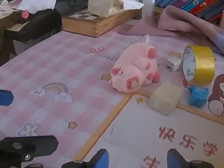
- Depth check: which is nearer the camera, the small white plug at pixel (172, 64) or the cream cube at pixel (165, 100)?
- That's the cream cube.
- Give your best guess for how wide the cream cube at pixel (165, 100) is.
- Just about 47 millimetres.
- How much is the distance from the small white plug at pixel (172, 64) to the pink plush pig at pixel (135, 72)?
- I'd say 119 millimetres.
